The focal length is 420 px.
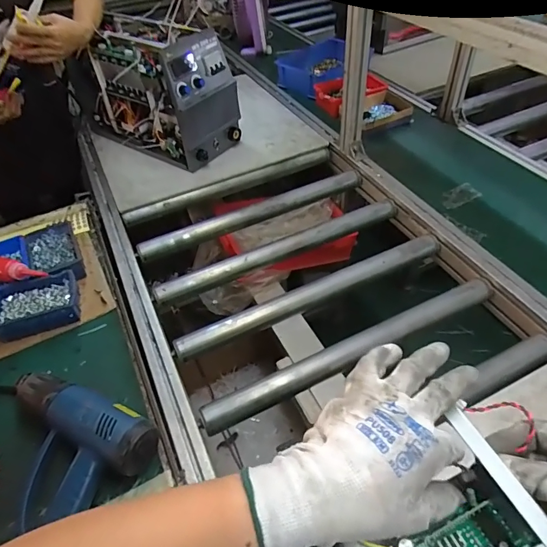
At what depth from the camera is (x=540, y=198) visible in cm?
97.2

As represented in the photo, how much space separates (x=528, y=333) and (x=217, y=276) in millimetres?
612

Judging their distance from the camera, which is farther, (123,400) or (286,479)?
(123,400)

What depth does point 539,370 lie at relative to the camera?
670 millimetres

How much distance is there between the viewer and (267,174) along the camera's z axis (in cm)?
118.2

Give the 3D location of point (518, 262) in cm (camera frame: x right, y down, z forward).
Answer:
(48.5, -2.2, 83.0)

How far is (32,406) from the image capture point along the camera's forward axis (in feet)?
2.027

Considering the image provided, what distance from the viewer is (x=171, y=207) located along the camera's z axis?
3.675ft

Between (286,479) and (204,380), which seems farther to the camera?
(204,380)

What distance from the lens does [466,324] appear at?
5.404 feet

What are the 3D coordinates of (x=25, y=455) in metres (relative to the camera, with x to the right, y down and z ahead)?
(-0.355, 0.261, 0.601)

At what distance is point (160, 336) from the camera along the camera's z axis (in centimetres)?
76.6

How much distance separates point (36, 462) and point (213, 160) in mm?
858

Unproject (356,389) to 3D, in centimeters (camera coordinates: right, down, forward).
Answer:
(6.1, 8.5, 30.7)

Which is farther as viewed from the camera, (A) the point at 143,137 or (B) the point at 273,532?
(A) the point at 143,137

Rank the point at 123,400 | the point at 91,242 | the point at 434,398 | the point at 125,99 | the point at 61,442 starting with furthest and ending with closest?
the point at 125,99 > the point at 91,242 > the point at 123,400 > the point at 61,442 > the point at 434,398

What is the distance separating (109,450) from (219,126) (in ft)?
2.963

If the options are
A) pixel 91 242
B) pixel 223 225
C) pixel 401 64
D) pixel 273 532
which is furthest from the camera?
pixel 401 64

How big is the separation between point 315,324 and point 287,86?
33.91 inches

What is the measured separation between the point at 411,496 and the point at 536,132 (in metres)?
1.955

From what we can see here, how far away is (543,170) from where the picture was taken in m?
1.046

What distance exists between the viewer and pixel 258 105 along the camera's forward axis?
1.461 m

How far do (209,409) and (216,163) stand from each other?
747 millimetres
